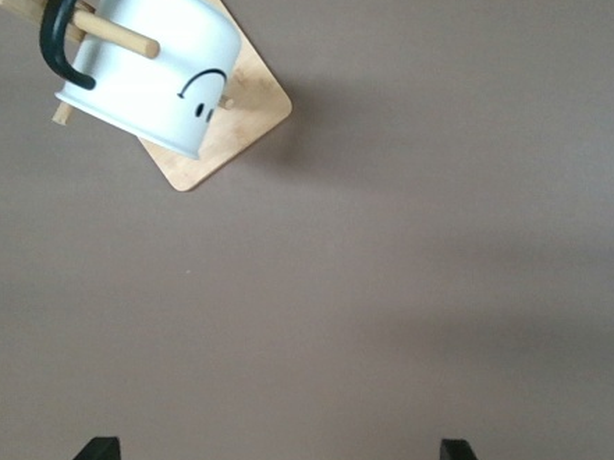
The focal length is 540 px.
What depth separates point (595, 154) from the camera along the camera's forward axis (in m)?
0.568

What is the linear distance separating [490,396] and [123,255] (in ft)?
1.480

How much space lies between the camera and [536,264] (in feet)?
1.907

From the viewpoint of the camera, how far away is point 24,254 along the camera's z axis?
64.1 centimetres

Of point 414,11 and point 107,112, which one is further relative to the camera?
point 414,11

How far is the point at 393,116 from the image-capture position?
587 mm

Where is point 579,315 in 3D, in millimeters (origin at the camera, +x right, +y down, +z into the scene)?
(299, 94, 580)

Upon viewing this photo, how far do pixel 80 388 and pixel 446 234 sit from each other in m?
0.470

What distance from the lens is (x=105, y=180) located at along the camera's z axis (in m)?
0.625

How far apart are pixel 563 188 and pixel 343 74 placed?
26.5 centimetres

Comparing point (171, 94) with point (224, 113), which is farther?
point (224, 113)

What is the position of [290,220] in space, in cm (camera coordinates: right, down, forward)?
(-1.9, -1.0, 60.6)

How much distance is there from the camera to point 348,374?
2.002 feet

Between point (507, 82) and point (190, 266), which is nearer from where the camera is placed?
point (507, 82)

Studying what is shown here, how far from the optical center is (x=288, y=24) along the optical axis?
0.592 metres

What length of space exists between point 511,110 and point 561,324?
238mm

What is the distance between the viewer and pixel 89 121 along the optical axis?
0.622 metres

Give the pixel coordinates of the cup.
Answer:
(151, 60)
